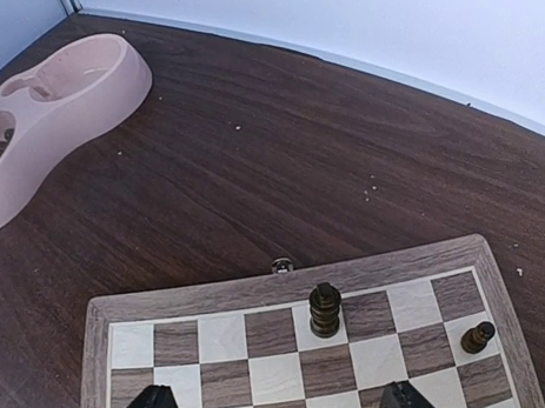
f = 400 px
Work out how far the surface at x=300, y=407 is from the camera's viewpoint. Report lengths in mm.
It's roughly 210 mm from the lens.

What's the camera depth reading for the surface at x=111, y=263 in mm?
It's 309 mm away.

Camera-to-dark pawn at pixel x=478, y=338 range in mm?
Maybe 197 mm.

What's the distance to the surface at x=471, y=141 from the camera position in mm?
Maybe 338 mm.

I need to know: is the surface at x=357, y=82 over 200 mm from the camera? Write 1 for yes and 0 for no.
1

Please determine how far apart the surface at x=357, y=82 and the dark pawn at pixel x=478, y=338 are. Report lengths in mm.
Roughly 289 mm.

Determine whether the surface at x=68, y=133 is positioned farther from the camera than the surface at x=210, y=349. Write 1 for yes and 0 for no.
1

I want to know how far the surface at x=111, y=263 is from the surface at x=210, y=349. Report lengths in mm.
About 126 mm.

